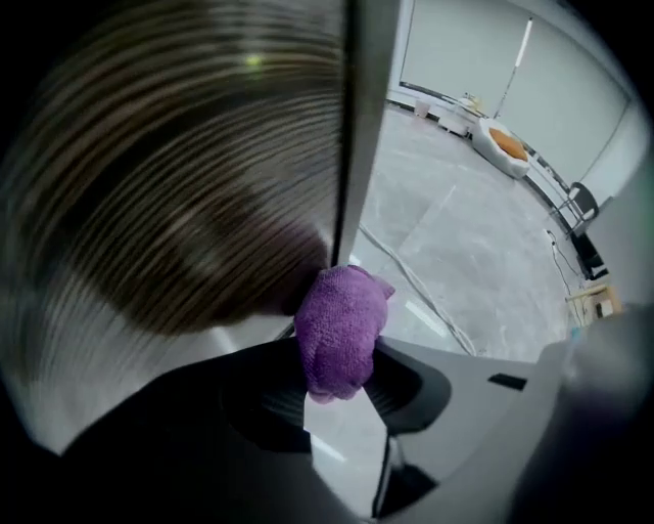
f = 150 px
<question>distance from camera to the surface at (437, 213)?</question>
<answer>0.544 m</answer>
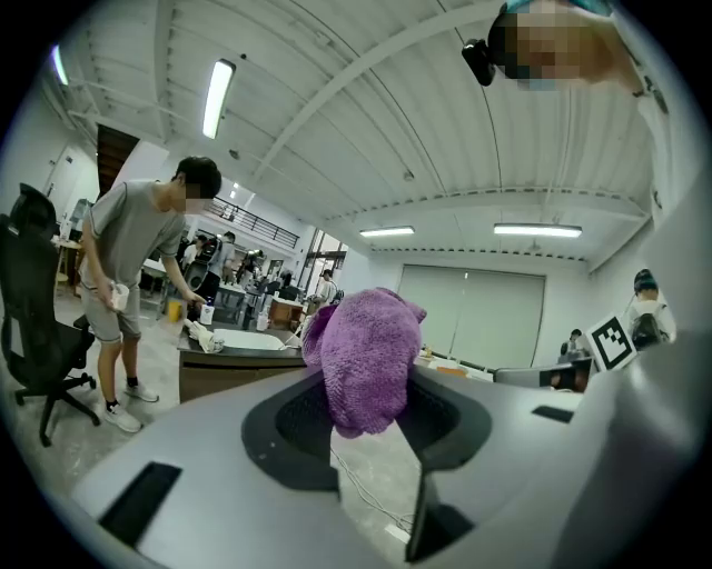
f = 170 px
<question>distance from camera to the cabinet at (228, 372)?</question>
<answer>0.638 m</answer>
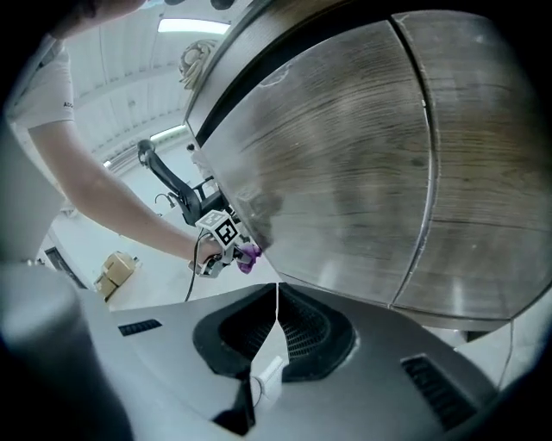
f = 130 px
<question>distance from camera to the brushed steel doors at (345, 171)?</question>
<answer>0.129 m</answer>
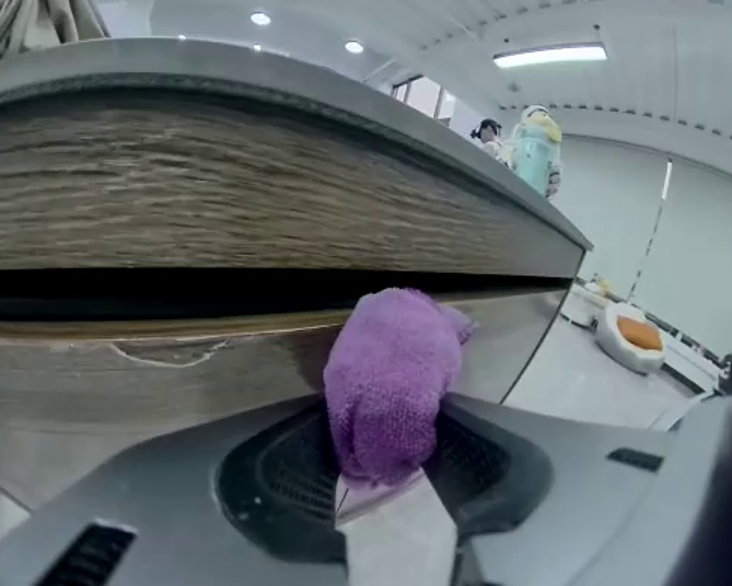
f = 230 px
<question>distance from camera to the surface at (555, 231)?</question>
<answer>0.187 m</answer>
